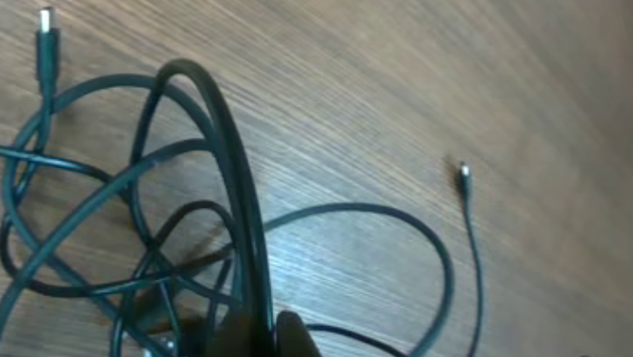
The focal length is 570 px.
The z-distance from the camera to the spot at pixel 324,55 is 300 mm.
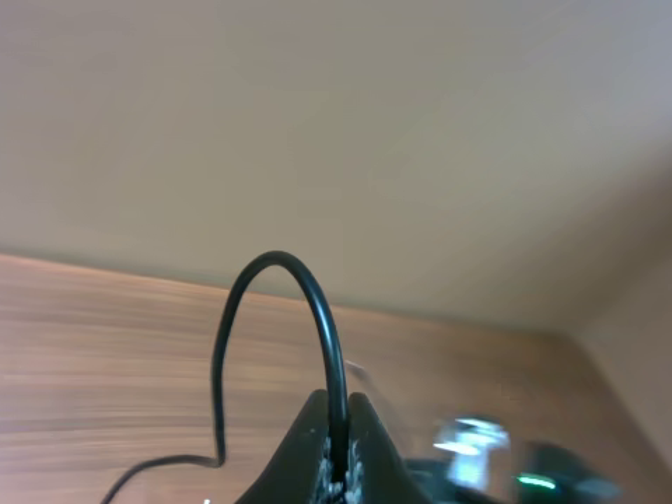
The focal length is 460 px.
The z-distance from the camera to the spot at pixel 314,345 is 704 mm.
